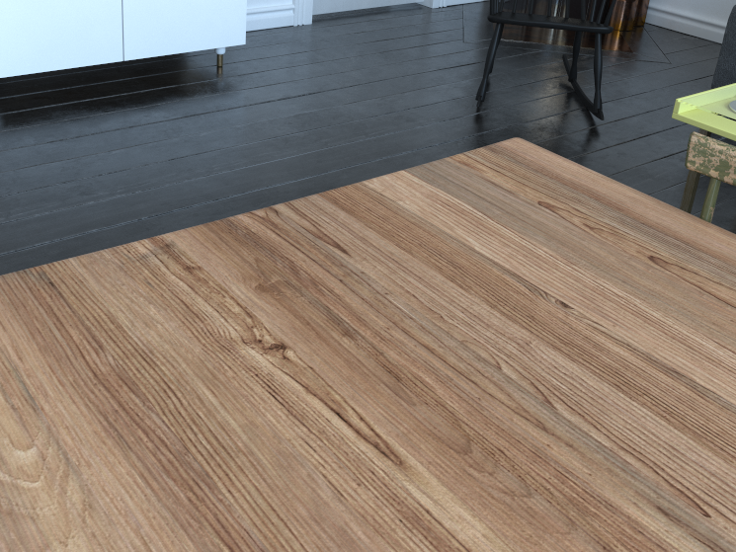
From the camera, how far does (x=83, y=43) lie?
336cm

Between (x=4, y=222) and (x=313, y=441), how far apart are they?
6.59 feet

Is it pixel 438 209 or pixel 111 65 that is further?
pixel 111 65

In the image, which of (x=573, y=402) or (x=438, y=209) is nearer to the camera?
(x=573, y=402)

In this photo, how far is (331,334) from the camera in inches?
37.5

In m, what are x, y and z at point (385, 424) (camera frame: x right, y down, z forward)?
(0.02, 0.14, 0.84)

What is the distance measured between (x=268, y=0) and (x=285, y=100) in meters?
1.14

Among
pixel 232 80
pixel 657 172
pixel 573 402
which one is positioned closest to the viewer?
pixel 573 402

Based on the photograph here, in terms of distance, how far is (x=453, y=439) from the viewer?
2.72ft

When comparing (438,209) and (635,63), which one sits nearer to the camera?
(438,209)

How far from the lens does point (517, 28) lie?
4.95 meters

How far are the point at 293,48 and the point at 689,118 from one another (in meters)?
2.14

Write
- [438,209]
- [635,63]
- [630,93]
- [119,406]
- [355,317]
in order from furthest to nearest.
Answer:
[635,63] > [630,93] > [438,209] > [355,317] > [119,406]

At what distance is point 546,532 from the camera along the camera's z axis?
0.75 metres

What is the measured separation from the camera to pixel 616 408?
89 cm

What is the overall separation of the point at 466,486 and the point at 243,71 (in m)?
3.35

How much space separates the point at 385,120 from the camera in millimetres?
3488

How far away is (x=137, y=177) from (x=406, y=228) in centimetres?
188

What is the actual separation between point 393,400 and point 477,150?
66cm

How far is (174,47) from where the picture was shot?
3625mm

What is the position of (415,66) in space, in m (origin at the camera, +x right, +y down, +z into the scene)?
(0.23, -1.01, 4.16)

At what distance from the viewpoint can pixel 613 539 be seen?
29.5 inches

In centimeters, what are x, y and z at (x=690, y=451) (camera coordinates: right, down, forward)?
(29, 16, 85)
